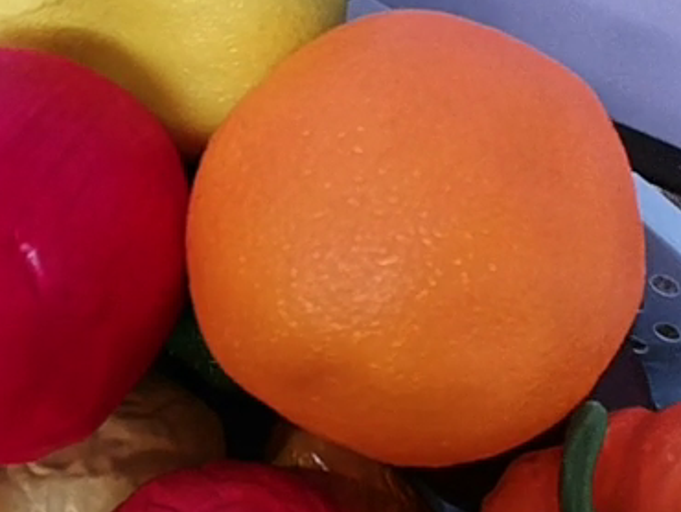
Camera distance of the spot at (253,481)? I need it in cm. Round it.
Approx. 10 cm.
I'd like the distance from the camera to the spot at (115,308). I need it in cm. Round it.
Approx. 9 cm.
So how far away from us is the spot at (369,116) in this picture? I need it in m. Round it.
Approx. 0.08 m.
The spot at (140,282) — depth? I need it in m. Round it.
Approx. 0.09 m.
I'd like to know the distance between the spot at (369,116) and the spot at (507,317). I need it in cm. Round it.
Approx. 3 cm.
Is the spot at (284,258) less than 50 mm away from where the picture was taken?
Nope.
